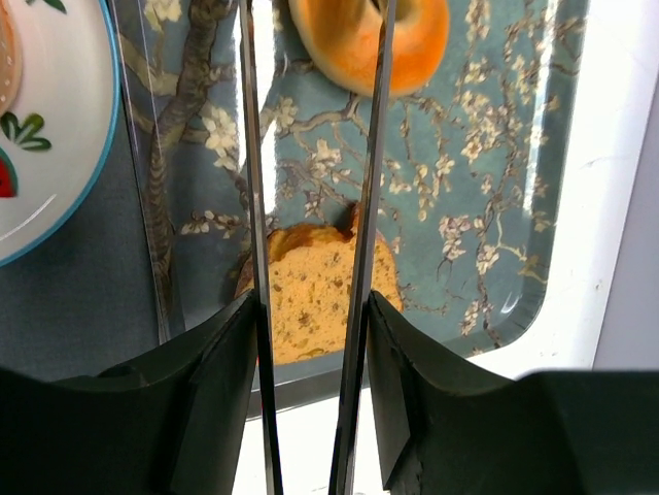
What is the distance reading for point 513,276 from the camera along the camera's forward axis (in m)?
0.352

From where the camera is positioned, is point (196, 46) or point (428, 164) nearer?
point (196, 46)

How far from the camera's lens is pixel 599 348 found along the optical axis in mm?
438

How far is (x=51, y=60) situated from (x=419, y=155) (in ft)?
0.703

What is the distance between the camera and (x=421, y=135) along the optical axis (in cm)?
27.6

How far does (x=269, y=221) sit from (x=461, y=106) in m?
0.158

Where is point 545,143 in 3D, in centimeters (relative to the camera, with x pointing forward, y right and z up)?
(32.0, 17.2, 8.8)

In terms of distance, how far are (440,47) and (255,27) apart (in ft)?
0.338

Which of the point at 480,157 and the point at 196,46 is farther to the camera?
the point at 480,157

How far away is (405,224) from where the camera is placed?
0.956 feet

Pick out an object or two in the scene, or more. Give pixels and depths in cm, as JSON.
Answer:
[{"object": "slice", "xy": [309, 299], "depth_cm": 25.3}, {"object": "round bun", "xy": [366, 46], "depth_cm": 20.7}]

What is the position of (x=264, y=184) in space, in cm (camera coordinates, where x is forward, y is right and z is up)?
(24.3, -4.0, 4.2)

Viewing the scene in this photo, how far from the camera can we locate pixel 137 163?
206 millimetres

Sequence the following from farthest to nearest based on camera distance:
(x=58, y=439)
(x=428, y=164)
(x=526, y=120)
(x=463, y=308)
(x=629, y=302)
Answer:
(x=629, y=302) > (x=463, y=308) > (x=526, y=120) > (x=428, y=164) > (x=58, y=439)

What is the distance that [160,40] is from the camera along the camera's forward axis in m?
0.204

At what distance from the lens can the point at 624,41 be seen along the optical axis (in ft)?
1.085

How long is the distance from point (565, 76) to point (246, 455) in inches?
14.72

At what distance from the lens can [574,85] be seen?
30.2cm
